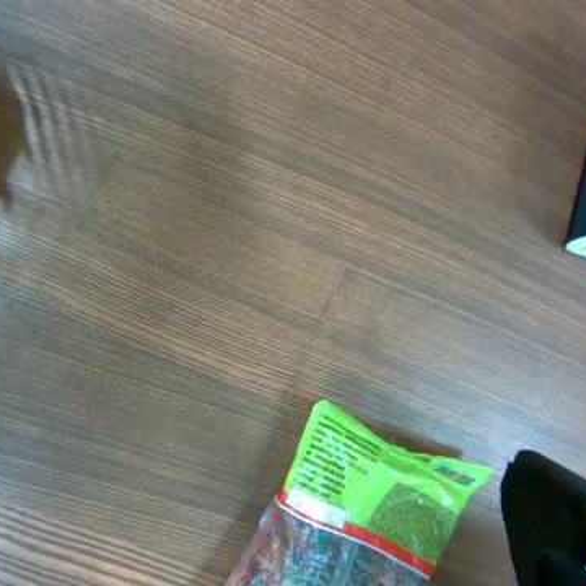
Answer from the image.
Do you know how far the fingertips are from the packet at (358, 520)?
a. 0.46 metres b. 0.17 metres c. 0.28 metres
c.
